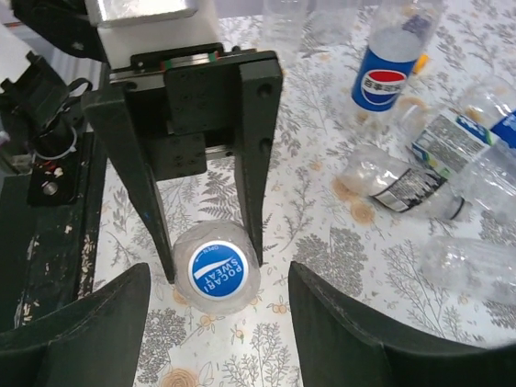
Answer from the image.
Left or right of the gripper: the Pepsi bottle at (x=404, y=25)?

Right

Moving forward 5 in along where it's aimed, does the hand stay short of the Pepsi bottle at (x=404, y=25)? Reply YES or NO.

YES

